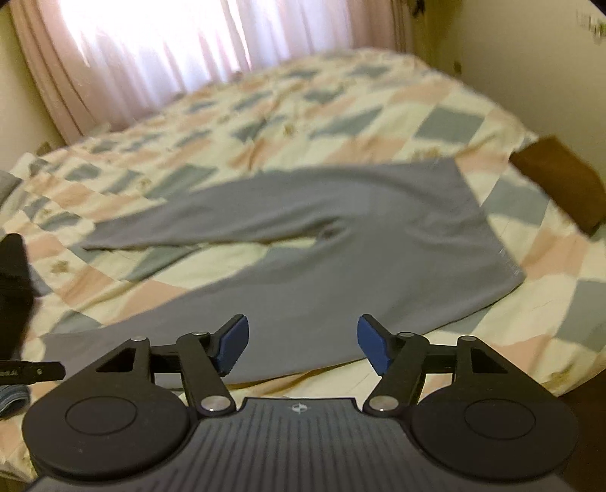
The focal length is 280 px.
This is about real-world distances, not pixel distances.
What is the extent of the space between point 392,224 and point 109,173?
3.128 feet

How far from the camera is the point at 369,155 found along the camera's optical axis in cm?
59.5

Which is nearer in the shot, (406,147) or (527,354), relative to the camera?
(527,354)

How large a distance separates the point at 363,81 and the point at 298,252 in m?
0.796

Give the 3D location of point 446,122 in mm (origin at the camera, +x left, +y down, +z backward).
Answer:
(-351, -335, -578)

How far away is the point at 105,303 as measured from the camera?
472 millimetres

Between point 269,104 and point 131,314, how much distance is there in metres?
0.752

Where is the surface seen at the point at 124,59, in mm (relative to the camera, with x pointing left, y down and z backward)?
(1146, -1276, -1217)

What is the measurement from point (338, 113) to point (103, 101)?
173.6 centimetres

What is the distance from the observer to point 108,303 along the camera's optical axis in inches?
18.49

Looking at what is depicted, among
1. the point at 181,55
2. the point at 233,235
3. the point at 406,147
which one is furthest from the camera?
the point at 181,55

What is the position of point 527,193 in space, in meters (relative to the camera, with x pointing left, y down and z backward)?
(-0.457, -0.133, -0.439)

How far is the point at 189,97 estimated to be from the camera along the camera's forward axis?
108.9 centimetres

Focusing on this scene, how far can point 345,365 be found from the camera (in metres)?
0.327

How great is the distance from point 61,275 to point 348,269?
0.712m

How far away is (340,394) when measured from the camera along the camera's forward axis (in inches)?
11.72

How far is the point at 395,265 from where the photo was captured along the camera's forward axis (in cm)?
38.5

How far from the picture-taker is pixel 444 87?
0.646 metres

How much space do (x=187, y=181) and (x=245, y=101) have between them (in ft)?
1.525

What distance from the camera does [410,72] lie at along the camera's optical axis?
0.850 meters

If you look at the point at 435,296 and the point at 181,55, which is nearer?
the point at 435,296

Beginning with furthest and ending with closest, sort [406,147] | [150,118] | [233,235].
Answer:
[150,118]
[406,147]
[233,235]
